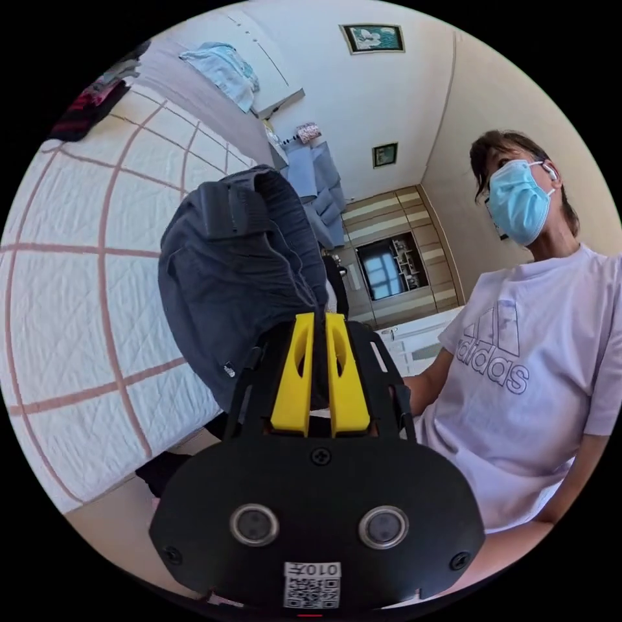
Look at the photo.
how far away is the spot at (x=402, y=201) from the camera in this shot
[A] 1.59 m
[B] 3.07 m
[B] 3.07 m
how far away is the spot at (x=224, y=467) from the camera in this shot
[A] 0.04 m
[B] 0.01 m
[C] 0.02 m
[D] 0.03 m
[A] 0.04 m
how far away is the spot at (x=324, y=230) from the camera in this shot
[A] 2.50 m
[B] 10.43 m
[C] 5.11 m
[A] 2.50 m
how far away is the spot at (x=375, y=290) from the camera in this shot
[A] 7.34 m
[B] 3.51 m
[B] 3.51 m
how far away is the spot at (x=421, y=367) from the camera in this shot
[A] 1.82 m
[B] 3.40 m
[C] 0.98 m
[A] 1.82 m
how far away is the spot at (x=400, y=359) from the camera in this shot
[A] 0.22 m
[B] 0.45 m
[C] 0.92 m
[D] 1.88 m
[D] 1.88 m
need distance the spot at (x=375, y=290) to the spot at (x=402, y=201)
[A] 1.11 m
[B] 0.34 m
[C] 0.61 m
[D] 2.01 m
[D] 2.01 m
